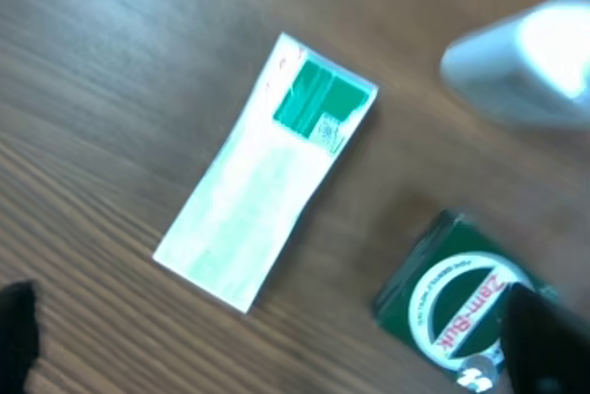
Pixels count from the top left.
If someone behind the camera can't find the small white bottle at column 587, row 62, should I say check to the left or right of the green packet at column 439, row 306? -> right
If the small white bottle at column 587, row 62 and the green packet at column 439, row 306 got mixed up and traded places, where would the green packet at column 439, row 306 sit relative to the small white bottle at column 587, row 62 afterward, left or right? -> right
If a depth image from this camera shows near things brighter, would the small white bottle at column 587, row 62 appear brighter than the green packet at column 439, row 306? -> yes
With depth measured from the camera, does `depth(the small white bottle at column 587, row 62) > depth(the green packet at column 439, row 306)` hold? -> no
